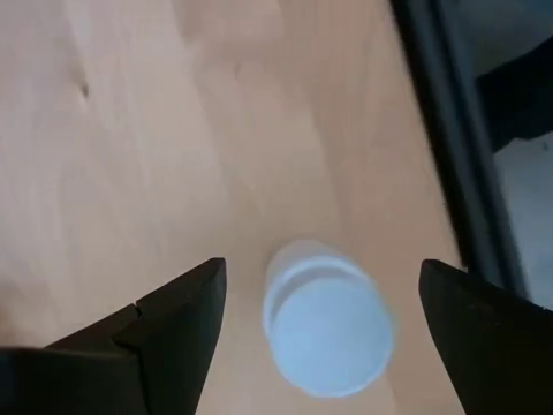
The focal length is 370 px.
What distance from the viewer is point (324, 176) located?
174 mm

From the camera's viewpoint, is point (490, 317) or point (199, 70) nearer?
point (490, 317)

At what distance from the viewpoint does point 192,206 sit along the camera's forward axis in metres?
0.172

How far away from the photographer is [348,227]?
175 millimetres

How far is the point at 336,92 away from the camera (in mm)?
174

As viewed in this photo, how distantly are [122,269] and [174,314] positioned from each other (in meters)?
0.113

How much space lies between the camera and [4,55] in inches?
6.59

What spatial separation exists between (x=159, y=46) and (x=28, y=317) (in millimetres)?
138

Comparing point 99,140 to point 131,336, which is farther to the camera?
point 99,140

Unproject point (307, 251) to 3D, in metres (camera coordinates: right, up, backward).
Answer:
(0.014, -0.020, -0.167)

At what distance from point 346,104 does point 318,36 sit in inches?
1.33

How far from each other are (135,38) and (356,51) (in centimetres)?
10.2

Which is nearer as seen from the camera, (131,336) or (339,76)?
(131,336)

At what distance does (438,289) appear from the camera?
9.3 centimetres

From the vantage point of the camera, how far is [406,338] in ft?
0.580

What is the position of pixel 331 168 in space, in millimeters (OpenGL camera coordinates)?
(25, 18, -174)

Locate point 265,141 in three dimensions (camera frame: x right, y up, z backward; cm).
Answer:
(-0.5, 3.1, -17.3)

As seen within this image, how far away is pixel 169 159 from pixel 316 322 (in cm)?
10.5

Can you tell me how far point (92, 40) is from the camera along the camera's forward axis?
6.64 inches

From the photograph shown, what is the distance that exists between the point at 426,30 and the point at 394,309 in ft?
0.427

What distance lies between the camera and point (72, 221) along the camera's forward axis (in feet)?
0.557
